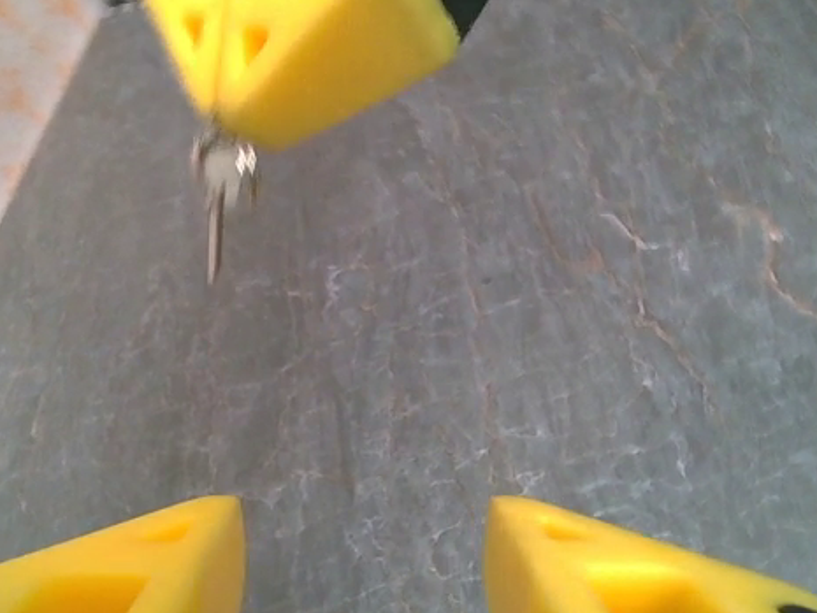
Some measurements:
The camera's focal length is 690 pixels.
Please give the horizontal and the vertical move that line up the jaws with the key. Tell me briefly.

Correction is 2.4 cm left and 3.8 cm up.

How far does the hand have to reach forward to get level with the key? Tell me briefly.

4.4 cm.

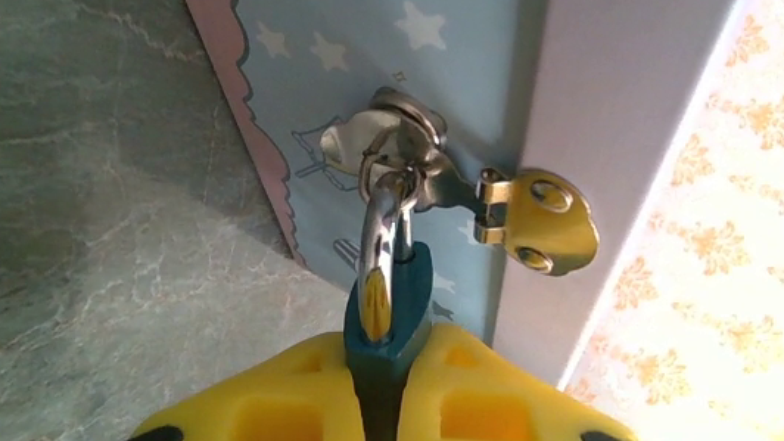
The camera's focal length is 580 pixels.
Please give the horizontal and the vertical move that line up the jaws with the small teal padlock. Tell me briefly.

Correction is 0.1 cm right and 1.8 cm up.

